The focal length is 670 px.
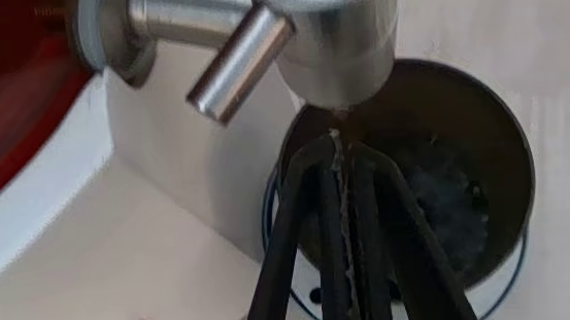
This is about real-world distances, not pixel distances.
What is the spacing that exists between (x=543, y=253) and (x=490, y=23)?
0.449 ft

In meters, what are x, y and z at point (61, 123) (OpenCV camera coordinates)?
(-0.044, -0.007, 0.133)

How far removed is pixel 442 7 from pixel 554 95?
0.269 ft

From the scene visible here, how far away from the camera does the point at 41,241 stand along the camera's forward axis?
0.129 meters

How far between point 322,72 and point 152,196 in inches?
2.41

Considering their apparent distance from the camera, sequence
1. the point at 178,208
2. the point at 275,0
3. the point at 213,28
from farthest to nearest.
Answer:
the point at 178,208, the point at 213,28, the point at 275,0

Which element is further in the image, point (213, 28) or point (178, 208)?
point (178, 208)

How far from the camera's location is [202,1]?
0.130 m

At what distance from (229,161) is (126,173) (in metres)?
0.083

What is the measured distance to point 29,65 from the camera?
0.127m

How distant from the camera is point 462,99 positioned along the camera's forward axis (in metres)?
0.215

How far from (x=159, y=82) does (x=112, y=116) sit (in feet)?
0.101

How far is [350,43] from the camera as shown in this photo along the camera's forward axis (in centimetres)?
10.5

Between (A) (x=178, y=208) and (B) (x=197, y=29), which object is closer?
(B) (x=197, y=29)

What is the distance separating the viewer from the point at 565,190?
0.359m

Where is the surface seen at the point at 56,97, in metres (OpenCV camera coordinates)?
(-0.046, -0.013, 0.134)

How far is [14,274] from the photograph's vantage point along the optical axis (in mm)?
131

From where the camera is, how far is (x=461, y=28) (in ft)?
1.297

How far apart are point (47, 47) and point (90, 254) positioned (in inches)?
1.96

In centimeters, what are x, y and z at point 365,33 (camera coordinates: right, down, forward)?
(1.2, -1.9, 10.4)

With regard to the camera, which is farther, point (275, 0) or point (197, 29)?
point (197, 29)

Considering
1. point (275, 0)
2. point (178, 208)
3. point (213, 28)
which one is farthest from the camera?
point (178, 208)

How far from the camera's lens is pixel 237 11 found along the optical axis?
0.412ft
